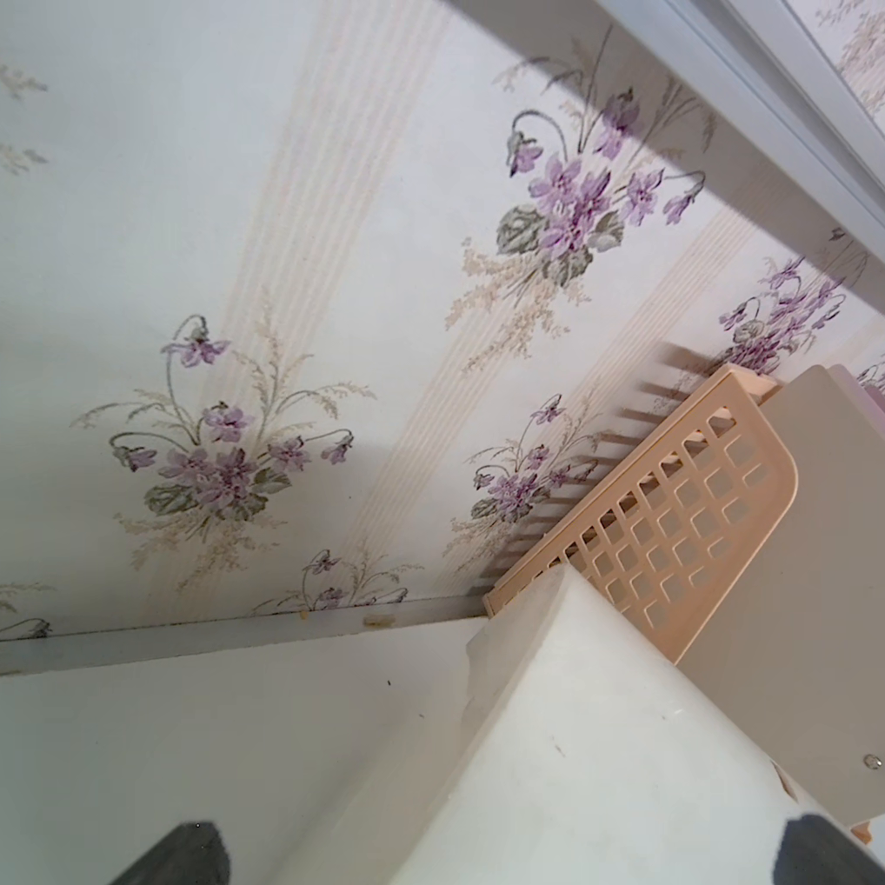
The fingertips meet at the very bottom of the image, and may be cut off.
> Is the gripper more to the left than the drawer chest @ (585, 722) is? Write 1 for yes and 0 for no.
1
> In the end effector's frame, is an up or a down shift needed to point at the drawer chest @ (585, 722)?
down
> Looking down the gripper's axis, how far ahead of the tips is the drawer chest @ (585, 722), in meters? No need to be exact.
0.08m
